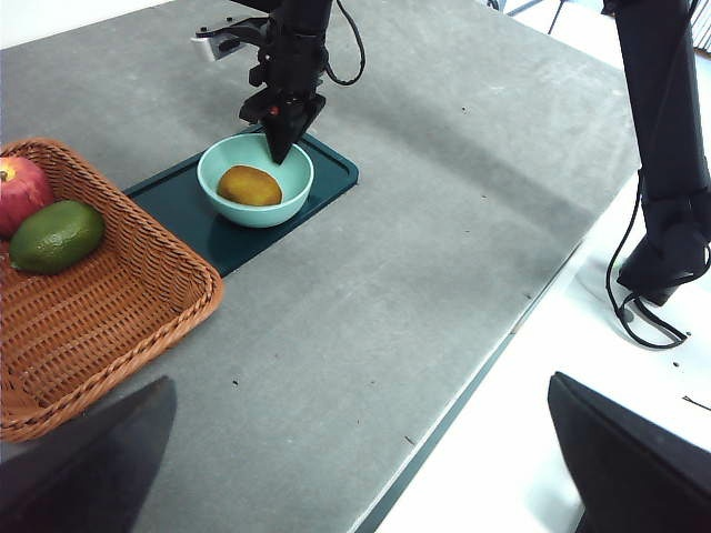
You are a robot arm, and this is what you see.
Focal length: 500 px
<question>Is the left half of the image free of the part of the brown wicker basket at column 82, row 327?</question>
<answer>no</answer>
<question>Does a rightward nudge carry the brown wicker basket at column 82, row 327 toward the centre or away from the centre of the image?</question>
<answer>toward the centre</answer>
